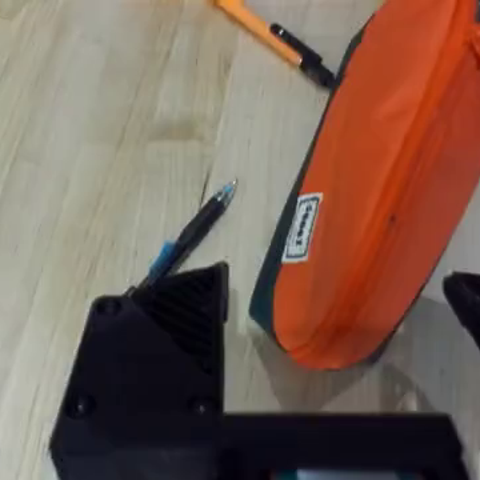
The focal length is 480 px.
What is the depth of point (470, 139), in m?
0.230
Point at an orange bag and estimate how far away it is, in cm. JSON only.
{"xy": [434, 91], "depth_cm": 21.5}
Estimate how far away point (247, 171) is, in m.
0.312
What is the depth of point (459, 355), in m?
0.265
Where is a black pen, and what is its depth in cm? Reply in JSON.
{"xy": [175, 252], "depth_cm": 29.3}
